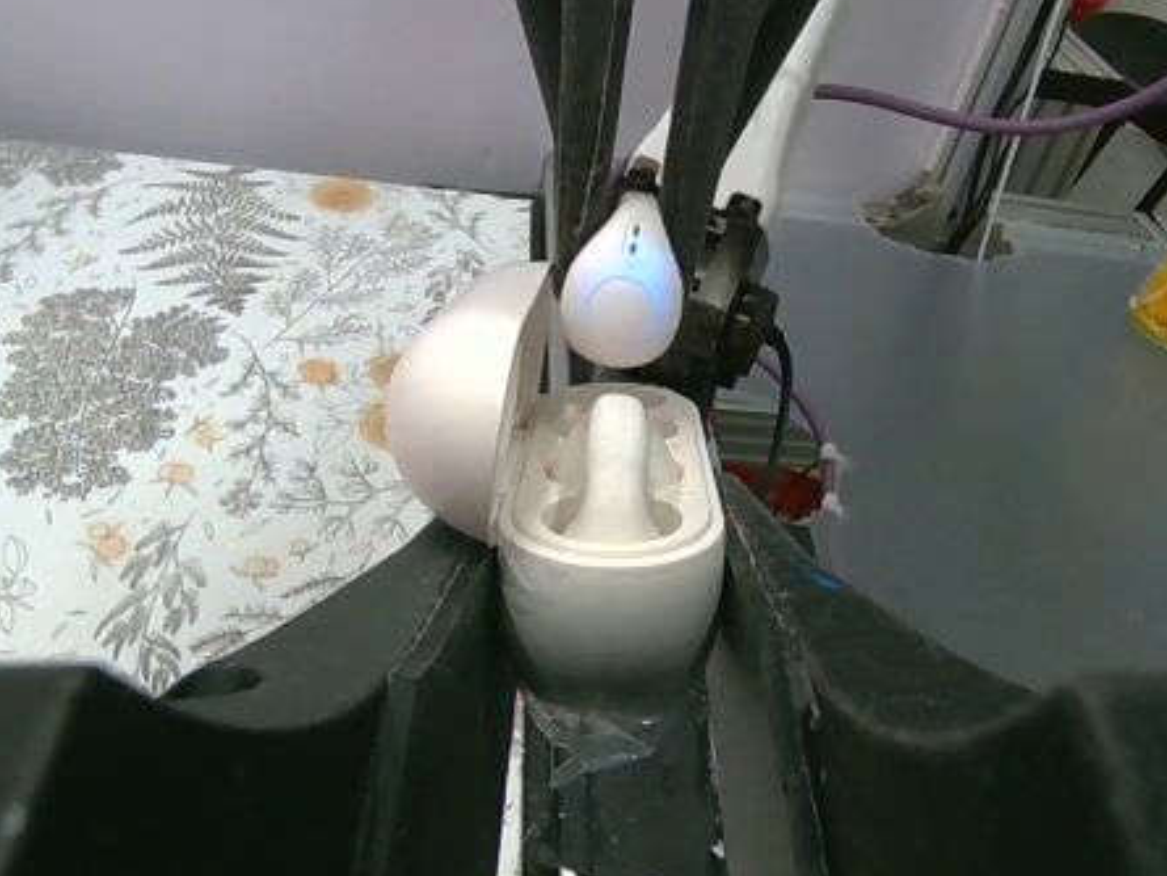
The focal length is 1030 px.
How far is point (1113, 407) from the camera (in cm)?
63.6
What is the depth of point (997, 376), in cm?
64.0
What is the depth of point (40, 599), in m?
0.404
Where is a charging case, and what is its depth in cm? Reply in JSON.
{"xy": [609, 612], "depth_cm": 9.9}
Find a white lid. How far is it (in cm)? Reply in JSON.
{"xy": [470, 376], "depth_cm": 10.2}
